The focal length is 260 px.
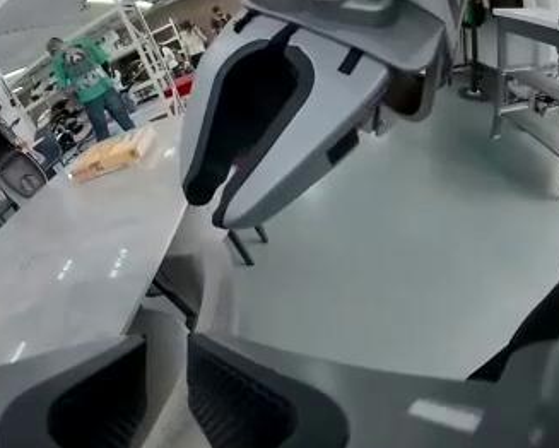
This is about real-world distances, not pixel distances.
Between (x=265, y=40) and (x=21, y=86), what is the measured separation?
13.080ft

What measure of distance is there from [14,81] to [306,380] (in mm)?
3988

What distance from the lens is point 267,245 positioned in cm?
132.0

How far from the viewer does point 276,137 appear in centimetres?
10.9

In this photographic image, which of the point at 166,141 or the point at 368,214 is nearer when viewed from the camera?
the point at 166,141

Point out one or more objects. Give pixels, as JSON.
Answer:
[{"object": "chair", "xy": [170, 421]}]

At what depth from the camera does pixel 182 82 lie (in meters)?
2.804

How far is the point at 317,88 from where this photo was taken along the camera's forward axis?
10.6 cm

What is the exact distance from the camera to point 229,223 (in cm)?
11.4

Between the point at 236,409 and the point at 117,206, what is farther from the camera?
the point at 117,206

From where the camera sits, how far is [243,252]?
1.160 metres

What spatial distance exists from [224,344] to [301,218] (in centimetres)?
133.7

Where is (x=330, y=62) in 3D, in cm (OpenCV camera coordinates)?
(2.6, -6.6, 10.5)

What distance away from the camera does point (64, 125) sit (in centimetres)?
221.4

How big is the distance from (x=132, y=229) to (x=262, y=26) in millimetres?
359

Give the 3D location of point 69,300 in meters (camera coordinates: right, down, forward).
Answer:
(-0.279, 0.116, 0.267)

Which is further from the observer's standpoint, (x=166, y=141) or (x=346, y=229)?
(x=346, y=229)

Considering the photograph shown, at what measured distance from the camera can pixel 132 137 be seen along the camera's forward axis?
593 mm
